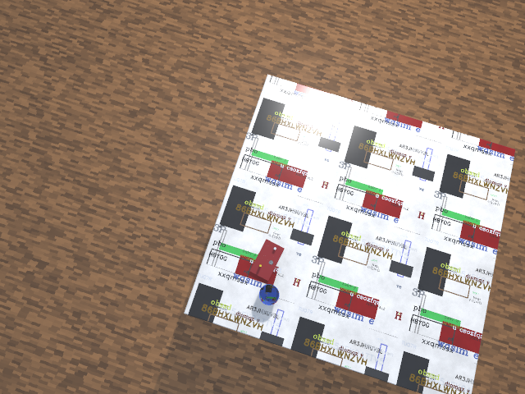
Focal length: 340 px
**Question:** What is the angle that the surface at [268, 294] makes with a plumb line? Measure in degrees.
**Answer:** 90

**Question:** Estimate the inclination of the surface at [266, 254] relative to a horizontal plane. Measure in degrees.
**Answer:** 0

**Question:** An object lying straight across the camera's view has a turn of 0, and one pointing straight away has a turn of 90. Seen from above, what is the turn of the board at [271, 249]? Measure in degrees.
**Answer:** 63

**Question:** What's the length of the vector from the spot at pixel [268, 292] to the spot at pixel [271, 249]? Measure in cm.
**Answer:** 10.4

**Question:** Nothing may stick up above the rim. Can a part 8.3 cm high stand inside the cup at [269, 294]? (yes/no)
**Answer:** No.

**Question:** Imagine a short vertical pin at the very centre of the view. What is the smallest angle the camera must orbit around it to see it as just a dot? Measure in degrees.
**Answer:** 11

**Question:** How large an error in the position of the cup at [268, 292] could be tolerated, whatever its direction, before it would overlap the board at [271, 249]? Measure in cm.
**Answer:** 0.7

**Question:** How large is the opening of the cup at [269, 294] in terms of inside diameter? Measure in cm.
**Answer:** 4.5

